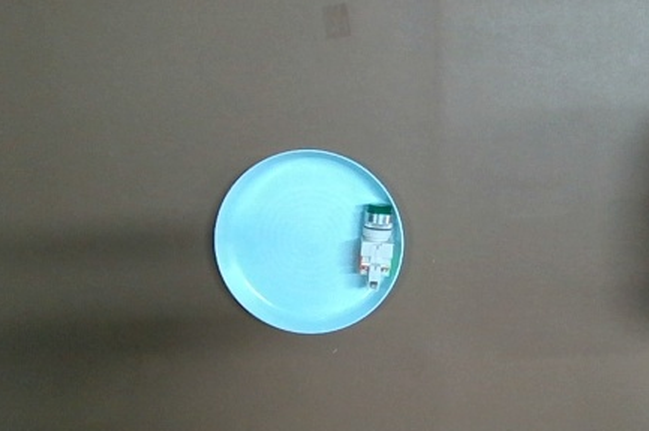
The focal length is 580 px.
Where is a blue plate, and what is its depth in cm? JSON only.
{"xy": [290, 216], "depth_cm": 57.7}
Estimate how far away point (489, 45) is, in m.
0.553
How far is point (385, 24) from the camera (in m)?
0.546
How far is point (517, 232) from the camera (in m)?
0.590
